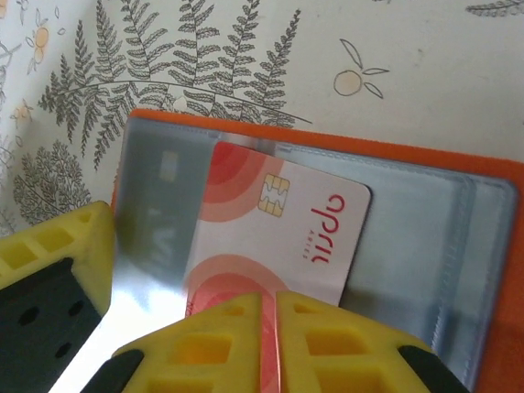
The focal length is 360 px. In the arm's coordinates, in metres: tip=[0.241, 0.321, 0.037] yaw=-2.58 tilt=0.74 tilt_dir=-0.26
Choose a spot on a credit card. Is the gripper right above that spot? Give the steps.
Credit card: at (280, 219)
Going straight down, the gripper lands at: (302, 292)
Offset right in the image: about -0.006 m
Offset up in the image: about 0.022 m
Image right, in the arm's axes = (cos(yaw), sin(yaw)) = (cos(-2.58), sin(-2.58)) = (-0.846, -0.533)
Image up, in the arm's axes = (-sin(yaw), cos(yaw)) = (0.533, -0.846)
Move = offset right * image right + offset up * image up = -0.006 * (-0.846, -0.533) + 0.022 * (0.533, -0.846) = (0.017, -0.015) m
New position = tip + move = (0.241, 0.321) + (0.017, -0.015) = (0.258, 0.306) m
Length of the move = sqrt(0.017^2 + (-0.015)^2) = 0.023 m
Lined up (within 0.02 m)? 0.023 >= 0.02, so no
